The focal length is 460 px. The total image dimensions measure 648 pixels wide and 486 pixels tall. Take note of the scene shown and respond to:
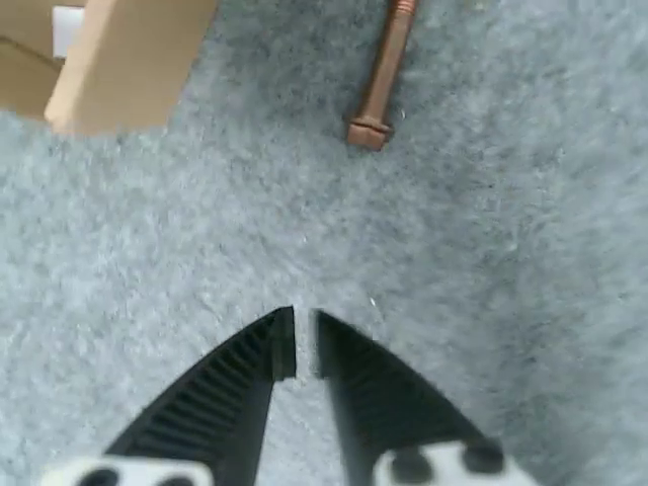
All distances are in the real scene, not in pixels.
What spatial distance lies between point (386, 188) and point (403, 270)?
36 millimetres

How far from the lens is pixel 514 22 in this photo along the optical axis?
0.552ft

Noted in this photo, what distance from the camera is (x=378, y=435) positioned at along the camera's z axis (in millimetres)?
87

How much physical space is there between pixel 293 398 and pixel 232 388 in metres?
0.125

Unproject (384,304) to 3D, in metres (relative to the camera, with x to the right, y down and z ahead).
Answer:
(0.027, 0.027, 0.199)

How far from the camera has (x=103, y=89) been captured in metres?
0.130

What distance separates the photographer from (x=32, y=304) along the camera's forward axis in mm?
212

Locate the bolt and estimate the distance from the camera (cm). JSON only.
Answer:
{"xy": [384, 76], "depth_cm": 16.6}

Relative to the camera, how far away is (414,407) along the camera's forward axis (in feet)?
0.303

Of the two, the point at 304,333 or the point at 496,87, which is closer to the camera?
the point at 496,87

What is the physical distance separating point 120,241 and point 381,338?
12.3 cm

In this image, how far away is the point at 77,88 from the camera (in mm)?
120

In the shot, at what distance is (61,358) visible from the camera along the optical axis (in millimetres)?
218

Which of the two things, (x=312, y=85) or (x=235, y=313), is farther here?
(x=235, y=313)

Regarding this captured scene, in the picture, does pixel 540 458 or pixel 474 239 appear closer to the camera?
pixel 474 239

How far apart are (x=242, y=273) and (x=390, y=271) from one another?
0.064 m

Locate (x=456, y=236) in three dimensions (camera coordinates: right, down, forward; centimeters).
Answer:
(5.5, -0.3, 19.0)

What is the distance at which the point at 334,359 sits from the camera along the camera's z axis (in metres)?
0.106
